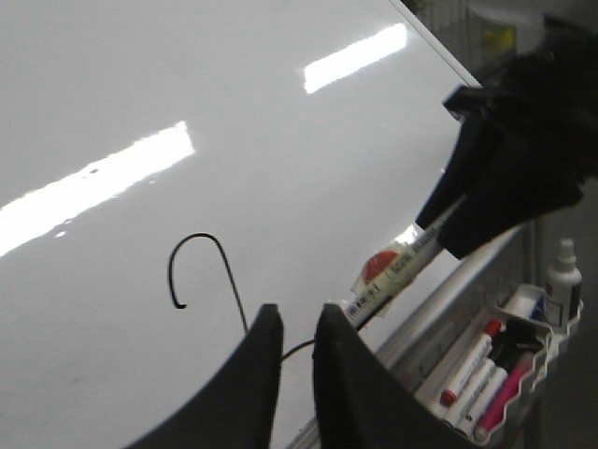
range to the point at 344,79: 506 mm.
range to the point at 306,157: 432 mm.
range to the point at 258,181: 398 mm.
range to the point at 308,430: 317 mm.
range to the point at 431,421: 67 mm.
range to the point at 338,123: 471 mm.
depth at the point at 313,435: 316 mm.
